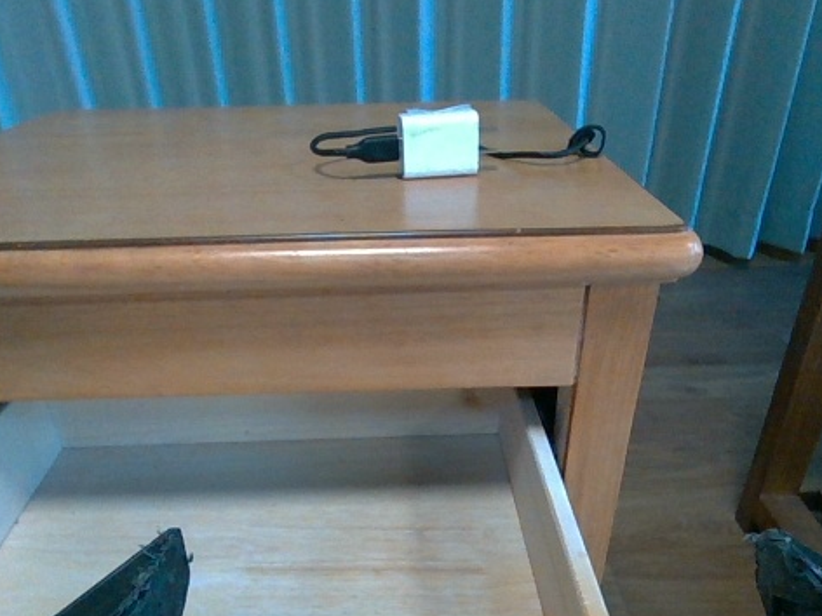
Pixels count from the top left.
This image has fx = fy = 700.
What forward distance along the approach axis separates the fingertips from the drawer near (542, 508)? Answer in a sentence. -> The approach-axis offset between the TCP and the drawer near (542, 508) is 219 mm.
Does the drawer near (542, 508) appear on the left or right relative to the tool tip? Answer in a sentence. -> To bring the tool in line with the drawer near (542, 508), nudge it right.
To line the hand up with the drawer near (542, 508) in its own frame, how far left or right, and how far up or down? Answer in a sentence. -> To center the drawer near (542, 508) on the tool axis, the gripper moves 67 mm right and 174 mm down.
